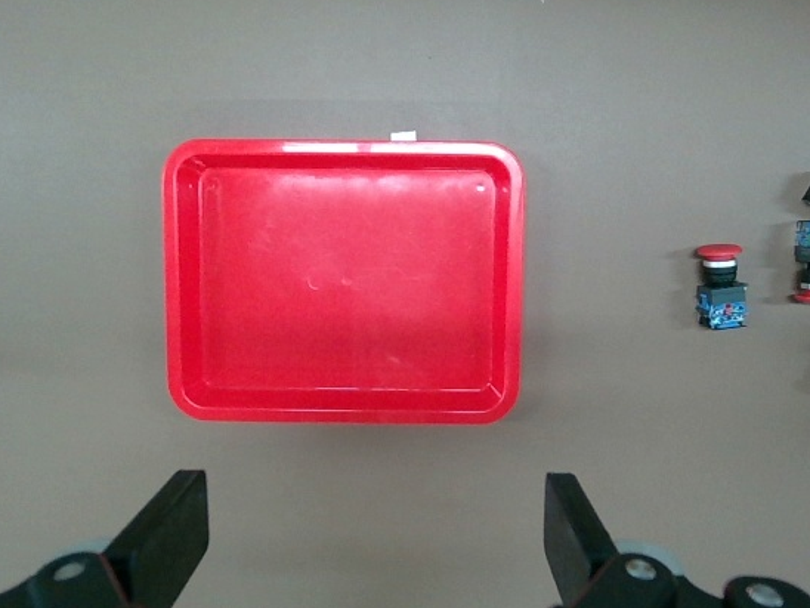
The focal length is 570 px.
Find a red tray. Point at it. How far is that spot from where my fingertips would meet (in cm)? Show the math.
Where the fingertips would meet: pixel (378, 485), depth ≈ 16.4 cm
Red tray: pixel (343, 299), depth ≈ 55.8 cm
Ahead = object depth − fingertip depth = 55.8 − 16.4 = 39.4 cm
Right of the fingertips ≈ -5.8 cm
Down from the fingertips ≈ -3.2 cm
Straight-line distance = √(ahead² + right² + down²) = √(39.4² + (-5.8)² + (-3.2)²) = 40.0 cm
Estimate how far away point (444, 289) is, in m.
0.557
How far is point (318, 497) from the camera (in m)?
0.577
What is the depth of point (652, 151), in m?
0.547
